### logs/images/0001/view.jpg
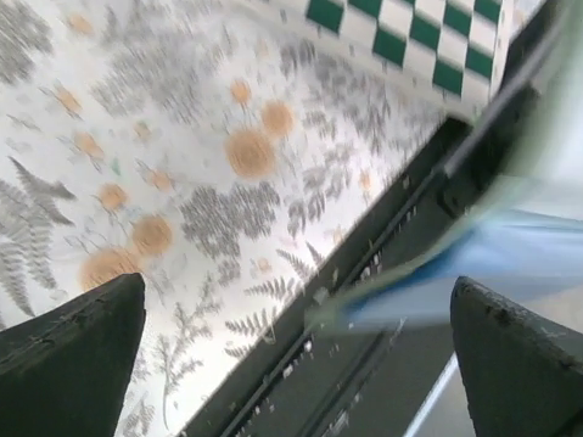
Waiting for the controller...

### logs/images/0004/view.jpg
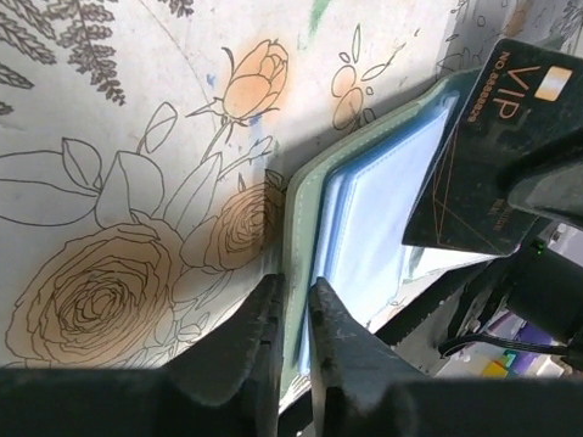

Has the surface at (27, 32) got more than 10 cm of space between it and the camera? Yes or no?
no

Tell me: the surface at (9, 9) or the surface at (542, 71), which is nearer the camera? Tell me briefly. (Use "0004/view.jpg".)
The surface at (9, 9) is closer to the camera.

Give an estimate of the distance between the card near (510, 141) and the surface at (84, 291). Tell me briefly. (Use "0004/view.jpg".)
~14.9 cm

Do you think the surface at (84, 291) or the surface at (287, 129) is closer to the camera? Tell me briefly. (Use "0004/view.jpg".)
The surface at (84, 291) is closest.

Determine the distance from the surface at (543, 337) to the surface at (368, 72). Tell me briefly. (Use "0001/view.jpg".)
Just about 43.9 cm.

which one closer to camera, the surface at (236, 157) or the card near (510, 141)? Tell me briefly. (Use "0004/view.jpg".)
That's the surface at (236, 157).

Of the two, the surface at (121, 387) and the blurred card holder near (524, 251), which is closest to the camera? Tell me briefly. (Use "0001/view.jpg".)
The surface at (121, 387) is the nearer one.

